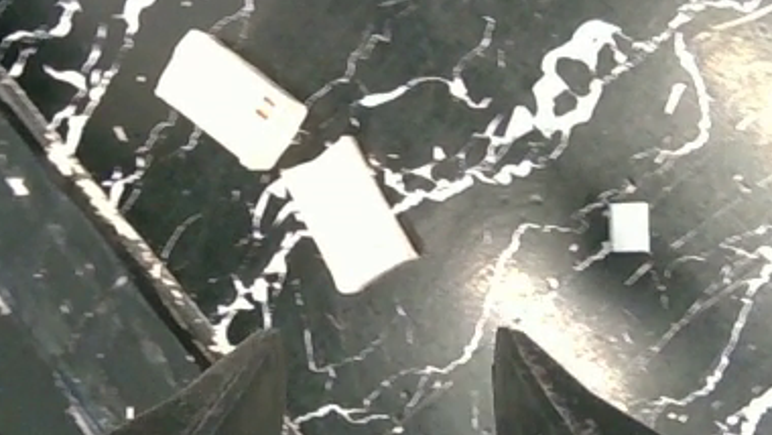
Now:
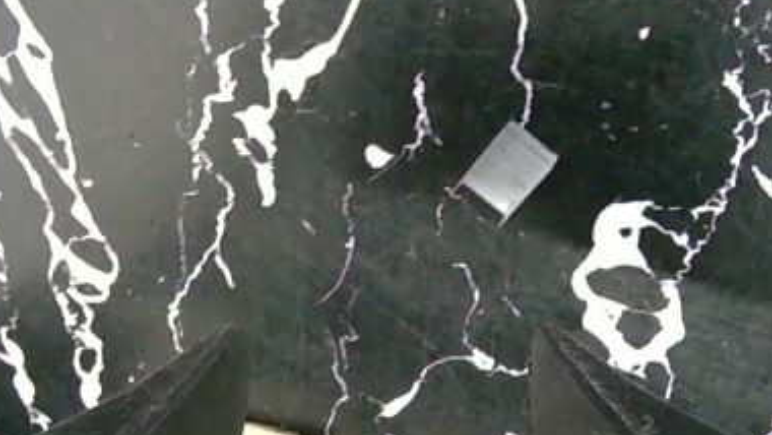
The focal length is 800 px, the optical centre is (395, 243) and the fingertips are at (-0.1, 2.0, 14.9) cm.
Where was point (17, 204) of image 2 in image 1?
out of view
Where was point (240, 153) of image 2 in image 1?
out of view
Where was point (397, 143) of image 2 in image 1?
out of view
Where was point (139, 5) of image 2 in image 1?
out of view
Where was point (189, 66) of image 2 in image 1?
out of view
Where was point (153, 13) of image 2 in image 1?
out of view
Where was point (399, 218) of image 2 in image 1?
out of view
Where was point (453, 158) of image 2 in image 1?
out of view
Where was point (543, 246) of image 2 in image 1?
[544, 28]
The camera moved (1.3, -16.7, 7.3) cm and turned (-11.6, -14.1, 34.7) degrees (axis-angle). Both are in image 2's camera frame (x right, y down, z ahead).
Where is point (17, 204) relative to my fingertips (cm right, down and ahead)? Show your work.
Same point in image 1: out of view, so can't triangulate
Estimated depth ≈ 24.0 cm
Right of the camera = (x − centre x) × depth ÷ focal length = (17 − 395) × 24.0 ÷ 800 = -11.3 cm
Down from the camera = (y − centre y) × depth ÷ focal length = (204 − 243) × 24.0 ÷ 800 = -1.2 cm
Offset = (right, down, depth) − fingertips = (-11.3, -1.2, 24.0) − (-0.1, 2.0, 14.9) = (-11.2, -3.2, 9.1) cm
Between the fingers? no
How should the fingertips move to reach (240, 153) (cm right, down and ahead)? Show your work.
Same point in image 1: out of view, so can't triangulate
Estimated depth ≈ 19.6 cm
Right of the camera = (x − centre x) × depth ÷ focal length = (240 − 395) × 19.6 ÷ 800 = -3.8 cm
Down from the camera = (y − centre y) × depth ÷ focal length = (153 − 243) × 19.6 ÷ 800 = -2.2 cm
Offset = (right, down, depth) − fingertips = (-3.8, -2.2, 19.6) − (-0.1, 2.0, 14.9) = (-3.7, -4.2, 4.7) cm
Between the fingers? no
